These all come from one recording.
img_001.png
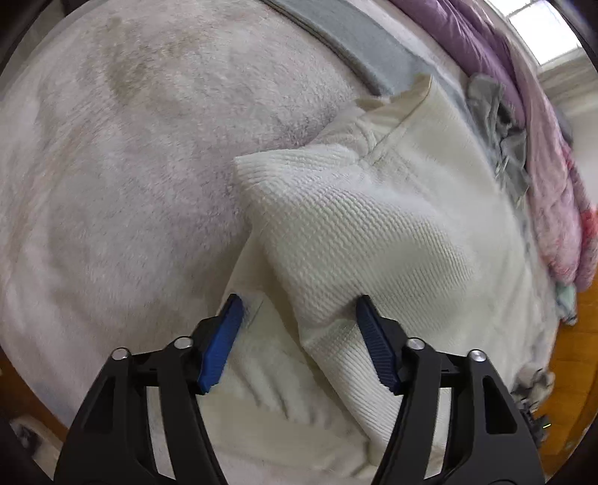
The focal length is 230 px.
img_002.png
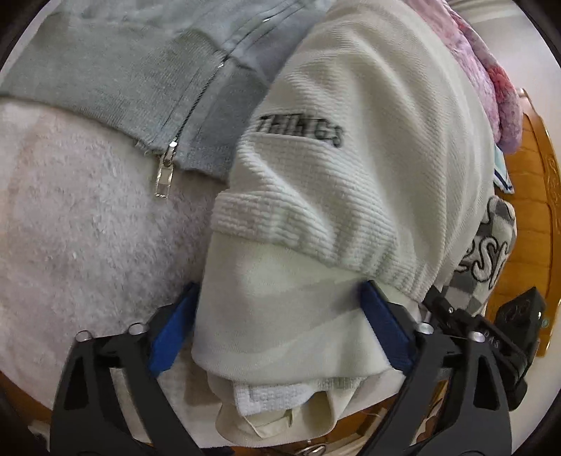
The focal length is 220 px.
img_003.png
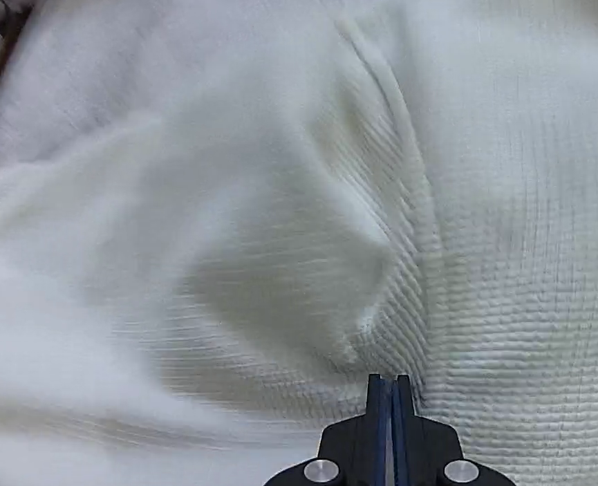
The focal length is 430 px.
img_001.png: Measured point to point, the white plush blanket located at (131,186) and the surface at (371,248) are 15.6 centimetres apart.
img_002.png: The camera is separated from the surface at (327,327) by 9.9 centimetres.
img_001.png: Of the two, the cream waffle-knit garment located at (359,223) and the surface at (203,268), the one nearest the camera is the cream waffle-knit garment located at (359,223).
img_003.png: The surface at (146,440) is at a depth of 14.6 centimetres.
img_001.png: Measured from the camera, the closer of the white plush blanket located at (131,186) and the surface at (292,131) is the white plush blanket located at (131,186).
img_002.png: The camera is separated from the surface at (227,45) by 10.2 centimetres.
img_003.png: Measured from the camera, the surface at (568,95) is 11.8 centimetres away.
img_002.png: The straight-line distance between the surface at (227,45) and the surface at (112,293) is 16.6 centimetres.
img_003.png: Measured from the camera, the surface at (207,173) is 17.2 centimetres away.
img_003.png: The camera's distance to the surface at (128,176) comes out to 20.0 centimetres.
